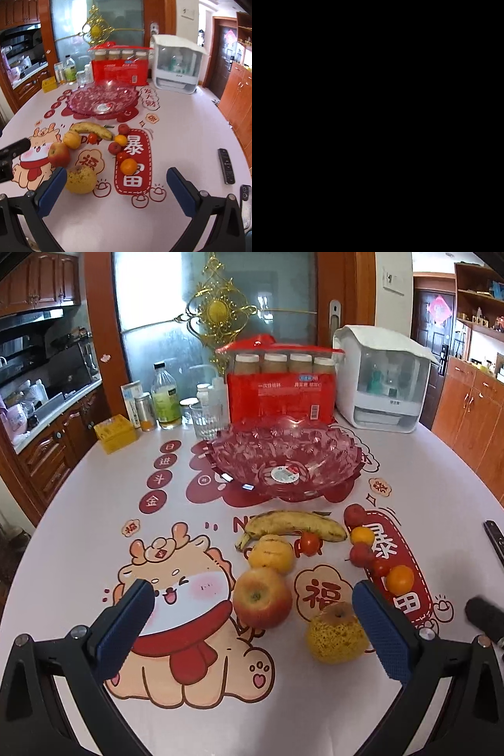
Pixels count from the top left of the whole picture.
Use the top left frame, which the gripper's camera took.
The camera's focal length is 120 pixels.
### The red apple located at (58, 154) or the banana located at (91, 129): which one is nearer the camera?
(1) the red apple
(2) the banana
(1) the red apple

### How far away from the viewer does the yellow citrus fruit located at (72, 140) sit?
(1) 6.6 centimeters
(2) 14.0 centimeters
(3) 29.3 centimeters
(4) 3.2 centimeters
(3) 29.3 centimeters

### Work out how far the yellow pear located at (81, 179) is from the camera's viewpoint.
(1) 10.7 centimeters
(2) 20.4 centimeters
(2) 20.4 centimeters

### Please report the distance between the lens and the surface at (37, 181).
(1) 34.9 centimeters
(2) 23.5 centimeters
(2) 23.5 centimeters

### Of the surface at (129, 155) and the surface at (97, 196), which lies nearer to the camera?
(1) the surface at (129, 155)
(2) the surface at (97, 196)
(2) the surface at (97, 196)

